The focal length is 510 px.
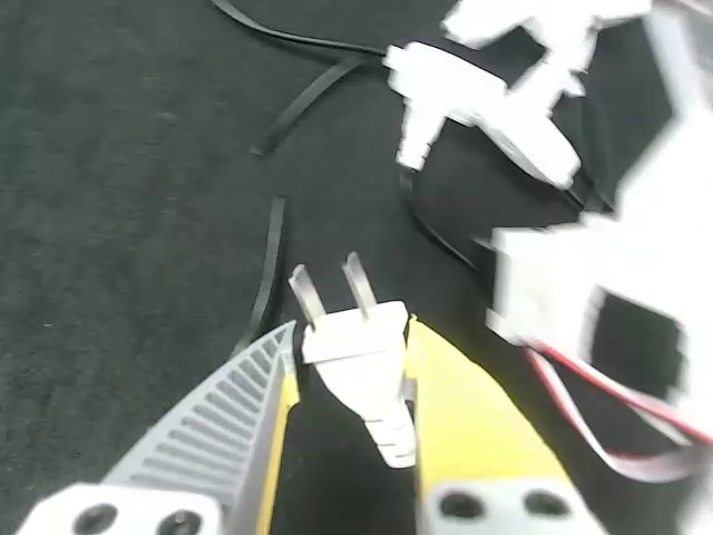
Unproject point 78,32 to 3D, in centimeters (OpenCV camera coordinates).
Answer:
(-13.0, -11.2, 24.8)

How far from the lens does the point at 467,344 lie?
30.9 centimetres

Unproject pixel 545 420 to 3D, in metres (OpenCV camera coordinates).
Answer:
(0.128, 0.102, 0.326)

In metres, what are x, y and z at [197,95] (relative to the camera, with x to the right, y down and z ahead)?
(-0.076, -0.086, 0.263)

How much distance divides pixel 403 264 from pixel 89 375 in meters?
0.18

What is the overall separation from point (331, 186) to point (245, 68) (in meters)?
0.08

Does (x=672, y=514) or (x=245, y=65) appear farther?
(x=672, y=514)

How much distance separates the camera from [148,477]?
8.1cm

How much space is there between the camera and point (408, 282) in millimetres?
297

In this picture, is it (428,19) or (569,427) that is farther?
(569,427)

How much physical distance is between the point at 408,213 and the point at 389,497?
167 millimetres

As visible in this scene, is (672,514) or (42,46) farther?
(672,514)

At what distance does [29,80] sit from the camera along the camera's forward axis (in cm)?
24.3

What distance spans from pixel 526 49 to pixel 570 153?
7.1 centimetres

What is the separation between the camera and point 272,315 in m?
0.28

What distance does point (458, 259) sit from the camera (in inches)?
12.02

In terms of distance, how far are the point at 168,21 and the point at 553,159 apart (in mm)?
220

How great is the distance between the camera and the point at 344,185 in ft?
0.94

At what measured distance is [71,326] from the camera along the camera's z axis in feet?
0.82

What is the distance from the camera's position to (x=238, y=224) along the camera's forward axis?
10.66 inches

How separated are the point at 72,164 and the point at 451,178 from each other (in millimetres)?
204

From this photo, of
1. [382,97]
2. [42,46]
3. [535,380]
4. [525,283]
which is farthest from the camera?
[535,380]

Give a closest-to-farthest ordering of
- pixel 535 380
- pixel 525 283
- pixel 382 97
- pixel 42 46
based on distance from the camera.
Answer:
pixel 525 283, pixel 42 46, pixel 382 97, pixel 535 380
